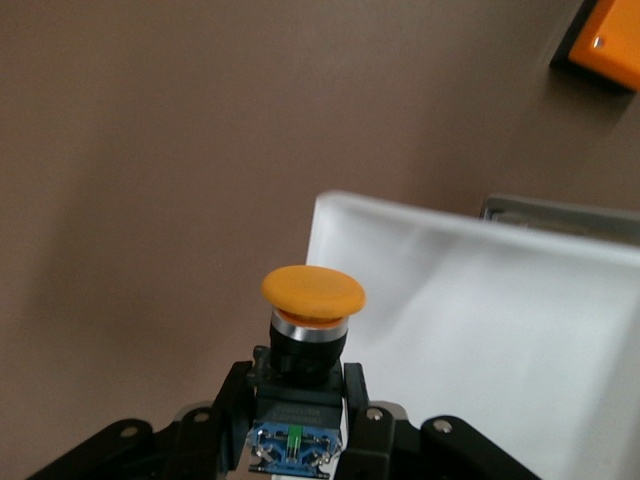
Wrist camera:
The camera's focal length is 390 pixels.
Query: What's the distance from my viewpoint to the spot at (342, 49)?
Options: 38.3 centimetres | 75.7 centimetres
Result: 38.3 centimetres
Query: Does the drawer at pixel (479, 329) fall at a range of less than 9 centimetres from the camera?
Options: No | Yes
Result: No
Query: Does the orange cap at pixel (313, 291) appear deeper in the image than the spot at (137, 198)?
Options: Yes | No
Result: No
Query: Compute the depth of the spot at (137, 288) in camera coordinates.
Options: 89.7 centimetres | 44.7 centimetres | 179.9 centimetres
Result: 44.7 centimetres
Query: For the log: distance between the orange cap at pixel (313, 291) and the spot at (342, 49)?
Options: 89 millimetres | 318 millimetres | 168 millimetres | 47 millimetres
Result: 318 millimetres
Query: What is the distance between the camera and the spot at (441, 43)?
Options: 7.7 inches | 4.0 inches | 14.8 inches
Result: 14.8 inches
